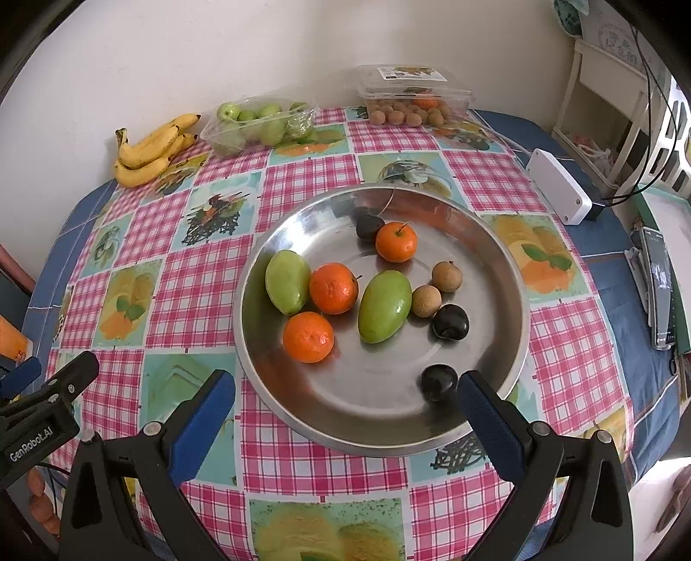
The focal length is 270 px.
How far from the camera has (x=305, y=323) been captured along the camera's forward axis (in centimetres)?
18.2

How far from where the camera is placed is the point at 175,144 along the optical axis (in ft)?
1.208

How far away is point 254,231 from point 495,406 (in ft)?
0.880

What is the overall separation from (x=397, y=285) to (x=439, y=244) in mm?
84

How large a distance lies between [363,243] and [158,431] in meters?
0.224

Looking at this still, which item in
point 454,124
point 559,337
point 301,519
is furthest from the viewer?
point 454,124

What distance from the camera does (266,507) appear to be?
0.476 ft

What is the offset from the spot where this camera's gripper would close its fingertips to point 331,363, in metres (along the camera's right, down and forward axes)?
(-0.011, 0.015, 0.070)

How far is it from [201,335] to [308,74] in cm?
46.9

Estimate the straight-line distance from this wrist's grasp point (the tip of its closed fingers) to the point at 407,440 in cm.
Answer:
6.6

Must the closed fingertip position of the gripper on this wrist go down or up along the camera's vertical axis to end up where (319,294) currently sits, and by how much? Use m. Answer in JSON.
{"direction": "up", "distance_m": 0.038}

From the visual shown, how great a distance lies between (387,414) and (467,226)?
17.6 cm

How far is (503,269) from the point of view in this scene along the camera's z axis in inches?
7.67

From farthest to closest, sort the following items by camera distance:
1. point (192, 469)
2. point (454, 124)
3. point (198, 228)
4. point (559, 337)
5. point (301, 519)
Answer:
point (454, 124), point (198, 228), point (559, 337), point (301, 519), point (192, 469)

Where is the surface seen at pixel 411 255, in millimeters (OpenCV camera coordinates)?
(58, -35, 221)

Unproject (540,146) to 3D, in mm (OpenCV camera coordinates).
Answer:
(373, -287, 340)

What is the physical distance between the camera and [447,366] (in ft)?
0.580

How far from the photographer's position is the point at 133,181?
361 mm

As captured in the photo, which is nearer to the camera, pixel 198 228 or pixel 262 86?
pixel 198 228

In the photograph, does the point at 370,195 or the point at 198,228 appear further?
the point at 198,228

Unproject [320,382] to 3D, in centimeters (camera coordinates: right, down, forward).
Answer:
(-1.8, 6.5, 19.2)

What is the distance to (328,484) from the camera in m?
0.154

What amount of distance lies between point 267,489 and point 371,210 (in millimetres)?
263

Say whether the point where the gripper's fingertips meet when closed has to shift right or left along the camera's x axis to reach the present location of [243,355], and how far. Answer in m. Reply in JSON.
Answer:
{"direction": "left", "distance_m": 0.072}

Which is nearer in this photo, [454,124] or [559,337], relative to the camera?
[559,337]

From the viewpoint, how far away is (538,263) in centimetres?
22.3

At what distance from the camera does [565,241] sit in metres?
0.234
